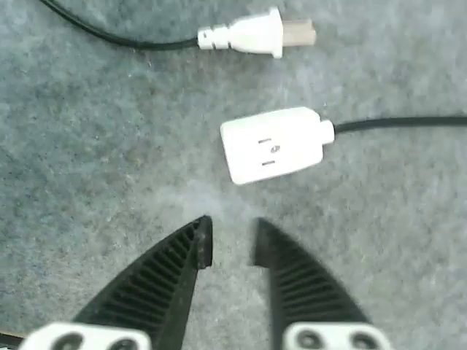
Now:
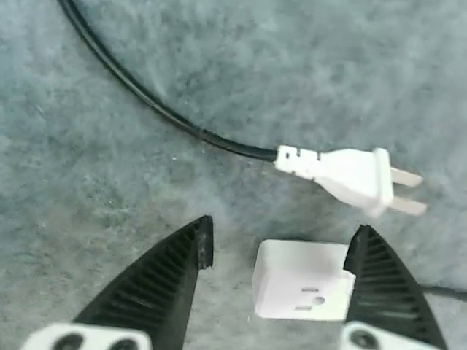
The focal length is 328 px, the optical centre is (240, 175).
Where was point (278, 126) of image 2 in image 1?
[195, 21]
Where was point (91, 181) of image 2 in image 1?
[77, 122]
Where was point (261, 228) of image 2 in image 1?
[217, 118]
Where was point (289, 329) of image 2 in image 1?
[278, 212]
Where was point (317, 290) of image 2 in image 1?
[271, 139]
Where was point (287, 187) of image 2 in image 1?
[223, 73]
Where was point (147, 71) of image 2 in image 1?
[89, 11]
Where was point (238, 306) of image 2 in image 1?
[229, 204]
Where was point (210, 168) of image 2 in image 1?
[160, 76]
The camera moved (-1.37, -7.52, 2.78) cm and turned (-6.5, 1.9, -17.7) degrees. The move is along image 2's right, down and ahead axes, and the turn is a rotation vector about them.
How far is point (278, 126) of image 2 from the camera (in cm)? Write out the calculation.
Same point in image 1: (195, 21)
Lens distortion: small
With the camera's turn undone = (195, 21) rotated by (6.5, -1.9, 17.7) degrees = (239, -36)
Shift in y = -36 - 126 = -162 px
Pixels from centre = -36 - 175 = -211 px
Depth = (focal length * move down - pixels from centre * move ahead) / shift = (328 * (-7.52) - (-211) * 2.78) / (-162) = (-2466.56 - (-586.58)) / (-162) = -1879.98 / (-162) = 11.6 cm
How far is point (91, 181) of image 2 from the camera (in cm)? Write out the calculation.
Same point in image 1: (77, 122)
Lens distortion: small
With the camera's turn undone = (77, 122) rotated by (6.5, -1.9, 17.7) degrees = (89, 30)
Shift in y = 30 - 181 = -151 px
Pixels from centre = 30 - 175 = -145 px
Depth = (focal length * move down - pixels from centre * move ahead) / shift = (328 * (-7.52) - (-145) * 2.78) / (-151) = (-2466.56 - (-403.1)) / (-151) = -2063.46 / (-151) = 13.7 cm
